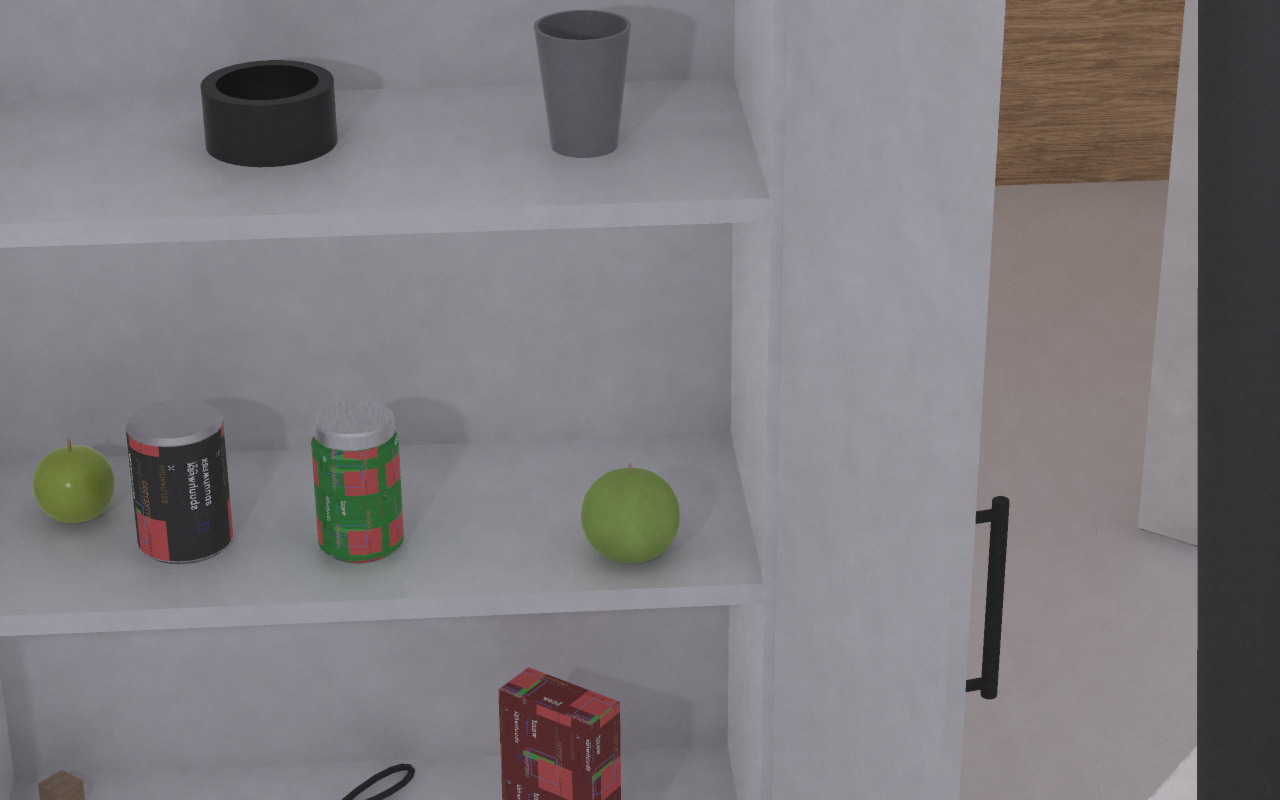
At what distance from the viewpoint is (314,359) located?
7.134 ft

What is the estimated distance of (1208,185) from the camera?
1.254ft

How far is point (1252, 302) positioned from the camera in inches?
14.90

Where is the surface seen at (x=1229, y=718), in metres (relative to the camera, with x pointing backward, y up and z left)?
(-0.411, -0.050, -0.092)

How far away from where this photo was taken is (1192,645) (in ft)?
8.375

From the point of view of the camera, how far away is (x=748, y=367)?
6.770ft

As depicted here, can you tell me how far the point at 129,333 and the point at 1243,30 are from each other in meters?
1.857

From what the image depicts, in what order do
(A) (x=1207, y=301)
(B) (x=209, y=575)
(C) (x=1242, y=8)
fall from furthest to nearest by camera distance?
(B) (x=209, y=575) > (A) (x=1207, y=301) > (C) (x=1242, y=8)

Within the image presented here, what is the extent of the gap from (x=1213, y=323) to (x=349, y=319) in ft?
5.909

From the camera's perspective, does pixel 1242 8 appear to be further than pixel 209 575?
No

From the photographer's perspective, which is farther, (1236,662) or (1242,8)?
(1236,662)

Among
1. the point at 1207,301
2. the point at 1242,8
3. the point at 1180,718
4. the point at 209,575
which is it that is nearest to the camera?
the point at 1242,8

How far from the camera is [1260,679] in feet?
1.321

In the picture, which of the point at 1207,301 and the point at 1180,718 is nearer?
the point at 1207,301

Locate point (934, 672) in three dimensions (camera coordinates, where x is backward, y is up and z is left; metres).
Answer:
(-1.697, -0.176, -0.190)

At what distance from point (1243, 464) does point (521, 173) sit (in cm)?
154.2

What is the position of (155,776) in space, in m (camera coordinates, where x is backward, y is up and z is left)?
(-2.337, -0.334, 0.430)

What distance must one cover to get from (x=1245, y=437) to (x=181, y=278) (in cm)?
180.8

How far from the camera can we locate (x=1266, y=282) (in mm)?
375

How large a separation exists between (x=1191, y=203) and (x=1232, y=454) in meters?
2.235

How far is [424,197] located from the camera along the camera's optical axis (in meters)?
1.873

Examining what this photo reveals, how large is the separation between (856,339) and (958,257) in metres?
0.204

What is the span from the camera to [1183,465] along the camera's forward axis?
2690 millimetres
